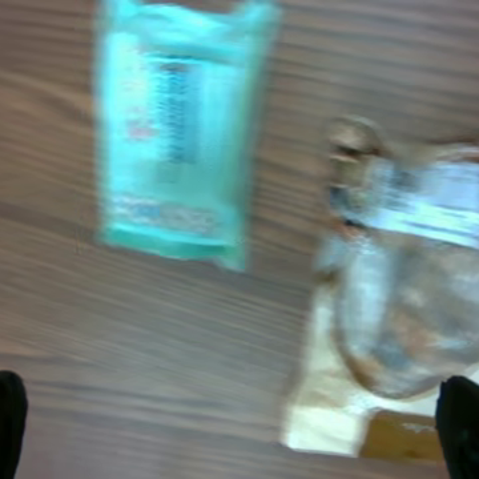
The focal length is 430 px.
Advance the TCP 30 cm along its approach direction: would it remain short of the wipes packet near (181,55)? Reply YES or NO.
NO.
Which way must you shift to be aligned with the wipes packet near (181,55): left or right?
left
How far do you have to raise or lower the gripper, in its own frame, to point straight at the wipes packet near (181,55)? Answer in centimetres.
6.5 up
